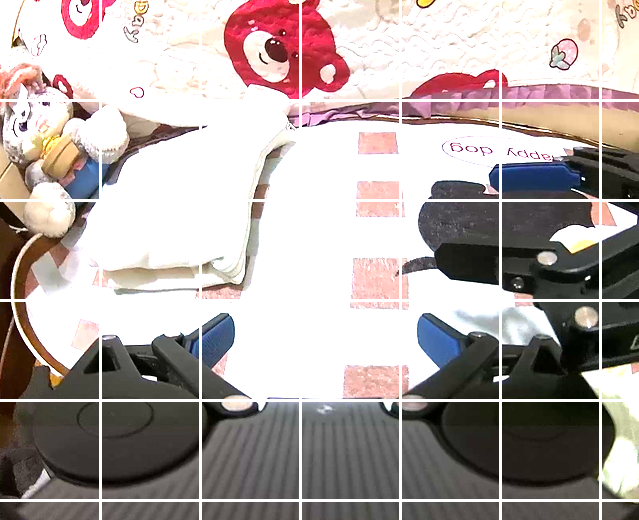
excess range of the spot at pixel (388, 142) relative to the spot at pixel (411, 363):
207 millimetres
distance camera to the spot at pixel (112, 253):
335 millimetres
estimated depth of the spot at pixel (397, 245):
377 millimetres
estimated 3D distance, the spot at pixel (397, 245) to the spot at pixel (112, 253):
387 millimetres
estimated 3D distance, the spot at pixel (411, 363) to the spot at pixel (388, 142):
370 millimetres
